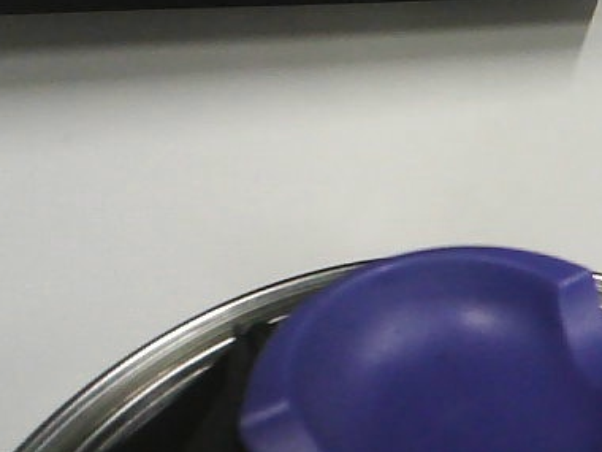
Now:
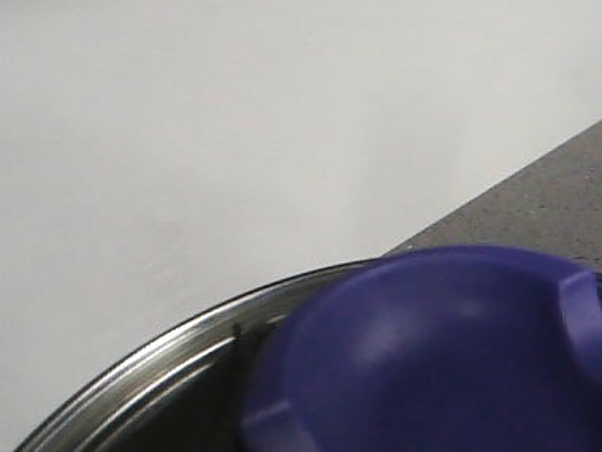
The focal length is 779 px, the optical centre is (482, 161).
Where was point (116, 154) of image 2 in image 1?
[458, 204]
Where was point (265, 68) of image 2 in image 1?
[557, 165]
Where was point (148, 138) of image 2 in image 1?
[478, 198]
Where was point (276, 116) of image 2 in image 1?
[559, 200]
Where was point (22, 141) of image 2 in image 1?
[412, 185]
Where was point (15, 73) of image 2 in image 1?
[417, 143]
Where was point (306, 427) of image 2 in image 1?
on the gripper
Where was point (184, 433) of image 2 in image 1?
on the gripper
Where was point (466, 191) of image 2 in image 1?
out of view
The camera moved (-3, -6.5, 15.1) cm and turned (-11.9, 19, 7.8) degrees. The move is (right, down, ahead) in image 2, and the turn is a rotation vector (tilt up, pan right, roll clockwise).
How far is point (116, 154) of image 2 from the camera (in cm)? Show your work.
Match in image 1: (458, 204)
Lens distortion: small
Without the rotation = (458, 204) rotated by (11.9, -19, -7.8) degrees = (180, 59)
Parallax in y = 59 − 154 = -95 px
Pixels from centre = 59 − 161 = -102 px
Depth = (focal length × move down − pixels from centre × move ahead) ÷ parallax = (779 × (-6.5) − (-102) × 15.1) ÷ (-95) = (-5063.5 − (-1540.2)) ÷ (-95) = -3523.3 ÷ (-95) = 37.1 cm
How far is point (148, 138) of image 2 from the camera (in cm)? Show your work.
Match in image 1: (478, 198)
Lens distortion: small
Without the rotation = (478, 198) rotated by (11.9, -19, -7.8) degrees = (201, 50)
Parallax in y = 50 − 138 = -88 px
Pixels from centre = 50 − 161 = -111 px
Depth = (focal length × move down − pixels from centre × move ahead) ÷ parallax = (779 × (-6.5) − (-111) × 15.1) ÷ (-88) = (-5063.5 − (-1676.1)) ÷ (-88) = -3387.4 ÷ (-88) = 38.5 cm
